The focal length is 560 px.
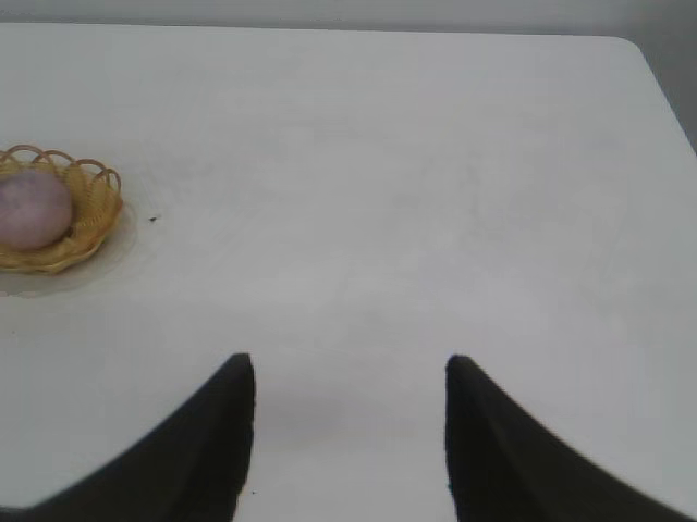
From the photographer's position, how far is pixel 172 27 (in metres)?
0.683

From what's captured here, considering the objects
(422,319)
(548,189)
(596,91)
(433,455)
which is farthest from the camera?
(596,91)

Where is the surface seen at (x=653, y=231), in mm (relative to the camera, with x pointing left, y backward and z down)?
(-238, -444, -14)

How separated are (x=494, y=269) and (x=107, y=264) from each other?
0.298m

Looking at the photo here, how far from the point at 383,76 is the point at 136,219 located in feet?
0.974

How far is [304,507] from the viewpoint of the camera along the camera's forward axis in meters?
0.315

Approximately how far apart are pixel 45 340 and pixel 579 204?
0.420 meters

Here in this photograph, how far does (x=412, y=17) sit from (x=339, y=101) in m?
0.206

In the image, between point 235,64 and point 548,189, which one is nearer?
point 548,189

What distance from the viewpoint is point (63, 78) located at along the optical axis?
0.612m

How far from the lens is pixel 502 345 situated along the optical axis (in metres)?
0.379

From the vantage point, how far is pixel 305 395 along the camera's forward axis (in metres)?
0.359

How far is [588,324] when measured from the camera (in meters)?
0.388

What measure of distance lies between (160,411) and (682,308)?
0.360m

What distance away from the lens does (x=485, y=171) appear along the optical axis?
0.495 meters

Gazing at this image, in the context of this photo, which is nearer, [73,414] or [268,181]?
[73,414]

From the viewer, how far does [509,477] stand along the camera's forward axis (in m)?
0.081

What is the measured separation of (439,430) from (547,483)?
0.280 metres

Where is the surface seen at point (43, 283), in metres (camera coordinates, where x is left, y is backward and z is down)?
(0.233, -0.425, 0.026)

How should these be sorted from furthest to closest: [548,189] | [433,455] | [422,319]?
[548,189]
[422,319]
[433,455]

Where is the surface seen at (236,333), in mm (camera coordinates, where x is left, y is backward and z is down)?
(81, -391, 59)

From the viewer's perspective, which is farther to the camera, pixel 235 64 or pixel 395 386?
pixel 235 64

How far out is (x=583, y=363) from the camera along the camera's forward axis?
0.369m
